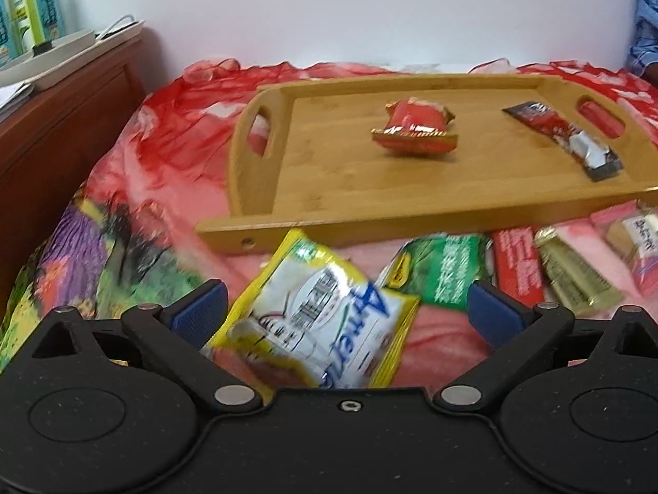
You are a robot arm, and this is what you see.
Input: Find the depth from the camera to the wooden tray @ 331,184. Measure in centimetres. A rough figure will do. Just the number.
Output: 29
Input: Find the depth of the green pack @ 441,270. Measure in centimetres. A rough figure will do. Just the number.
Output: 20
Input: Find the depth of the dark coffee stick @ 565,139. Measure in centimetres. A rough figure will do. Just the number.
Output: 31
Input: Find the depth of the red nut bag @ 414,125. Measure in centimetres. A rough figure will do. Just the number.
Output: 29
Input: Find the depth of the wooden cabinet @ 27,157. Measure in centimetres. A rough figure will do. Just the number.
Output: 29
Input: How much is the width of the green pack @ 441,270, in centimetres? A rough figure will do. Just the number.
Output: 4
